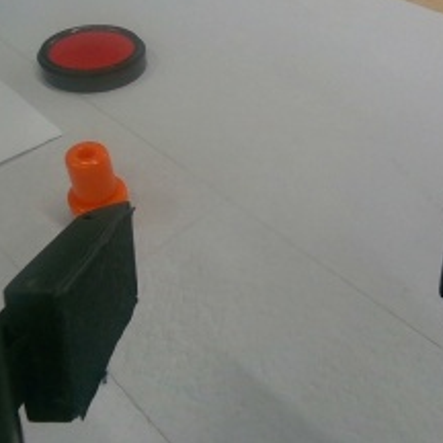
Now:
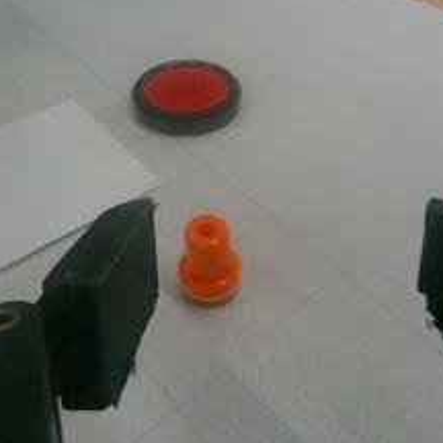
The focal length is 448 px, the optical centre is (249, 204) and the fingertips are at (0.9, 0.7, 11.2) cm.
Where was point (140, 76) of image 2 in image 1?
[46, 40]
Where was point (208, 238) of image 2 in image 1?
[86, 159]
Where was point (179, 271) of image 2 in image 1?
[68, 201]
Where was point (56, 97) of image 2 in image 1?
out of view
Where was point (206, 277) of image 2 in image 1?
[93, 203]
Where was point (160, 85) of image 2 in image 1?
[66, 47]
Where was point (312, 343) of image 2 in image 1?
[195, 258]
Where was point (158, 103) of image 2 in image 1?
[63, 63]
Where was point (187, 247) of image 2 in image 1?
[70, 173]
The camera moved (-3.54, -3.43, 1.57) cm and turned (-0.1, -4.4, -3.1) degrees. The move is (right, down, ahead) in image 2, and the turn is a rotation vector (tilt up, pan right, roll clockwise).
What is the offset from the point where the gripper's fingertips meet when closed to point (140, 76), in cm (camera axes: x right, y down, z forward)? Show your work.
Same point in image 1: (46, 40)
Lens distortion: small
Corrected for the turn = (46, 40) rotated by (0.1, 4.4, 3.1) degrees = (95, 35)
Parallax in x = 95 - 140 = -45 px
Pixels from centre = 95 - 249 = -154 px
Depth = (focal length · move right - pixels from centre · move ahead) / parallax = (448 · (-3.54) - (-154) · 1.57) / (-45) = (-1585.92 - (-241.78)) / (-45) = -1344.14 / (-45) = 29.9 cm
Right of the camera = (x - centre x) · depth / focal length = (140 - 249) · 29.9 / 448 = -7.3 cm
Down from the camera = (y - centre y) · depth / focal length = (76 - 204) · 29.9 / 448 = -8.5 cm
Offset = (right, down, depth) - fingertips = (-7.3, -8.5, 29.9) - (0.9, 0.7, 11.2) = (-8.2, -9.2, 18.7) cm
Between the fingers? no
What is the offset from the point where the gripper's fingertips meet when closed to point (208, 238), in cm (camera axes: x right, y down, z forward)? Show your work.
Same point in image 1: (86, 159)
Lens distortion: small
Corrected for the turn = (86, 159) rotated by (0.1, 4.4, 3.1) degrees = (127, 152)
Parallax in y = 152 - 238 = -86 px
Pixels from centre = 152 - 204 = -52 px
Depth = (focal length · move down - pixels from centre · move ahead) / parallax = (448 · (-3.43) - (-52) · 1.57) / (-86) = (-1536.64 - (-81.64)) / (-86) = -1455 / (-86) = 16.9 cm
Right of the camera = (x - centre x) · depth / focal length = (208 - 249) · 16.9 / 448 = -1.5 cm
Down from the camera = (y - centre y) · depth / focal length = (238 - 204) · 16.9 / 448 = 1.3 cm
Offset = (right, down, depth) - fingertips = (-1.5, 1.3, 16.9) - (0.9, 0.7, 11.2) = (-2.4, 0.6, 5.7) cm
Between the fingers? no
